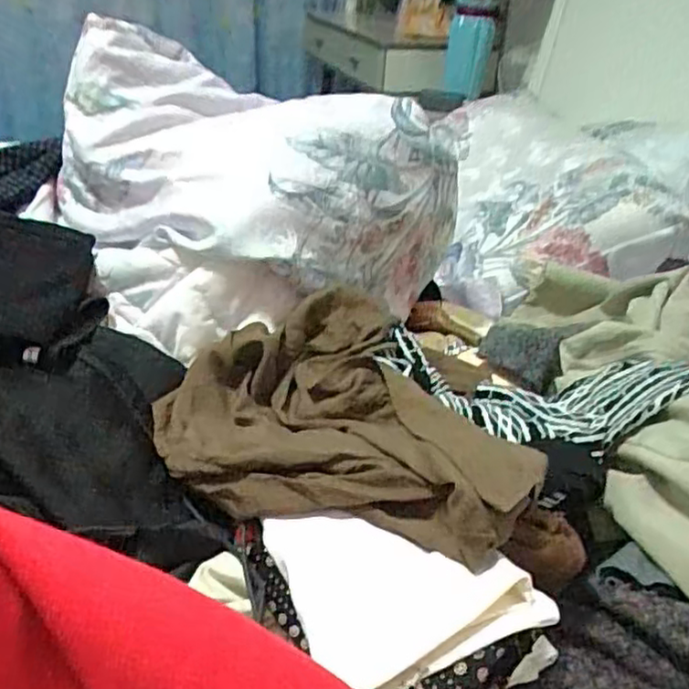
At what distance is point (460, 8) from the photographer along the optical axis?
200.3cm

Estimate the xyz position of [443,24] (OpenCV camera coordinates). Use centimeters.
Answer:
(31.8, -102.6, 217.2)

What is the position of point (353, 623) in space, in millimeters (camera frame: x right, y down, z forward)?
(6, 198, 481)

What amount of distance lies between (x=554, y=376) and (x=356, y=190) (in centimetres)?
30.3

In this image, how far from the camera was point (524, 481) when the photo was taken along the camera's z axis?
0.51 meters

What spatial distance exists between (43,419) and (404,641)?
0.38 m

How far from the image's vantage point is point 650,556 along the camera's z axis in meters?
0.56

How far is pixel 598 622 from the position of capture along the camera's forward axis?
0.54 meters

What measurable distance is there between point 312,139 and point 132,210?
0.725 feet

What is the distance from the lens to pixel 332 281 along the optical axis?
0.75m

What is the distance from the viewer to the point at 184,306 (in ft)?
2.33

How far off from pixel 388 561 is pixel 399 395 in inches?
6.07

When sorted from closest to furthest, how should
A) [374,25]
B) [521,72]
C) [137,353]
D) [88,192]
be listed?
[137,353], [88,192], [521,72], [374,25]

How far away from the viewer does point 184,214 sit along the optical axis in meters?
0.73

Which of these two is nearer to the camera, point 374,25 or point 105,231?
point 105,231

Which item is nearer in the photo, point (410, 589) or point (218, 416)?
point (410, 589)

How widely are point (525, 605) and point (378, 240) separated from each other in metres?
0.46

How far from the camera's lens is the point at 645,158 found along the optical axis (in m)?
1.28

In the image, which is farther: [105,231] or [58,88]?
[58,88]

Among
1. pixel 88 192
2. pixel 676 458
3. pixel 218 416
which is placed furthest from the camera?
pixel 88 192

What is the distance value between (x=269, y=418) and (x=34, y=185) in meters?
0.46

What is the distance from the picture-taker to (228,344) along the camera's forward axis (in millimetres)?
694

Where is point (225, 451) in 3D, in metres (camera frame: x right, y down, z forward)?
(-0.101, 0.091, 0.575)
